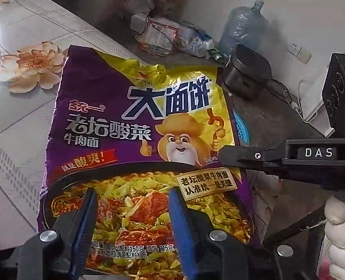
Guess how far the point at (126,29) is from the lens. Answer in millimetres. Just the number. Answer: 1303
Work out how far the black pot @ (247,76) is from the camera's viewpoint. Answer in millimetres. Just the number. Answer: 1101
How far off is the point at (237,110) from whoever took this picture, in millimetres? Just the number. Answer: 1143
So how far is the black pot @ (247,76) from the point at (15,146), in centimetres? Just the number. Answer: 112.5
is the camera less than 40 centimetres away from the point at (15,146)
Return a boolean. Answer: true
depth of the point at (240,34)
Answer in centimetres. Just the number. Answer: 126.8
